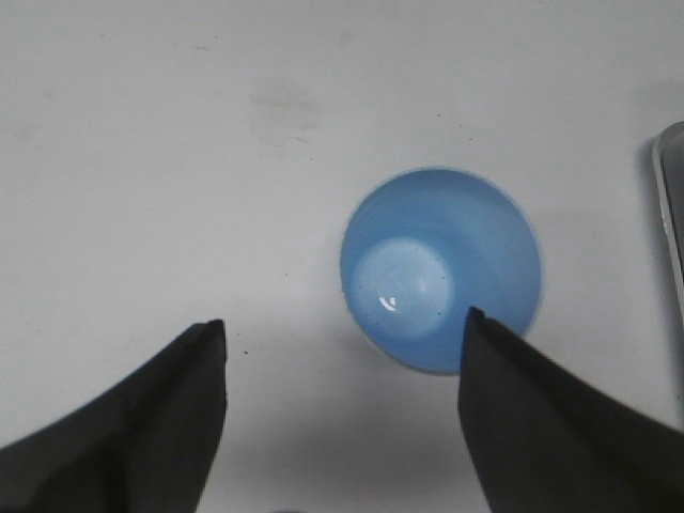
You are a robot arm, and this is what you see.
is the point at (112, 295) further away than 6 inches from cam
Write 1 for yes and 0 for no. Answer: 1
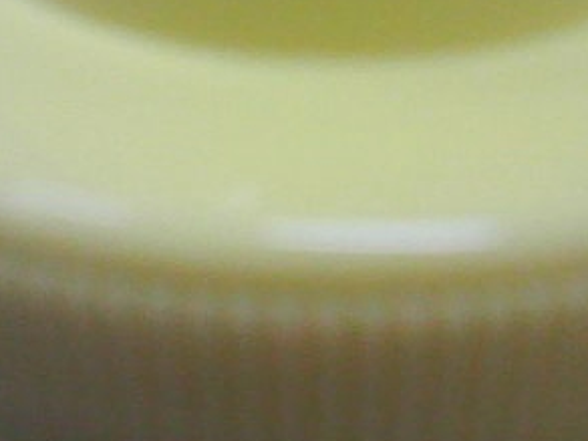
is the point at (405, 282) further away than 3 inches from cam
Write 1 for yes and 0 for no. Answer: 1
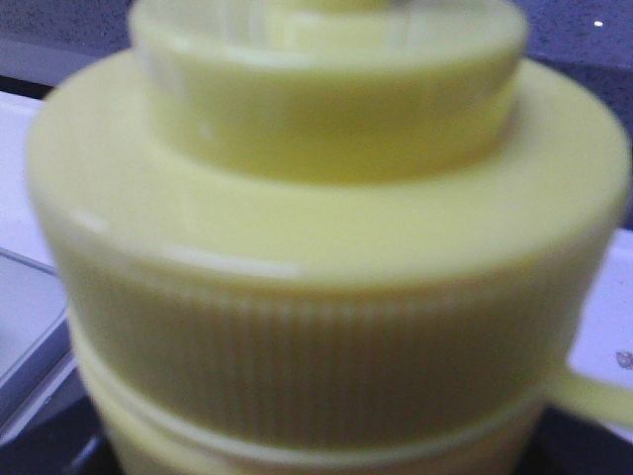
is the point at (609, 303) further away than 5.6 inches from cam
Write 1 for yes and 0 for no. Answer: 1
